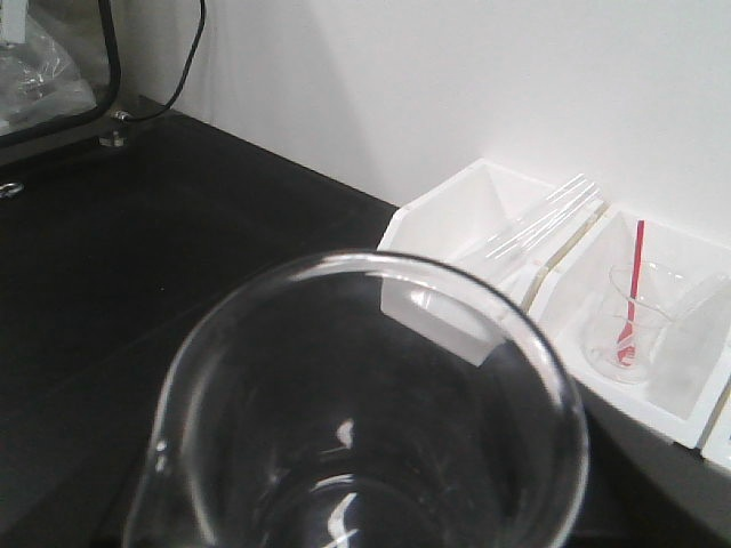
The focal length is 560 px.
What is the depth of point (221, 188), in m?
0.848
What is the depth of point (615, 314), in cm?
58.9
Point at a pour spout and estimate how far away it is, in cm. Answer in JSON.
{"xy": [366, 446], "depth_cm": 11.6}
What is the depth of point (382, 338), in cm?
11.4
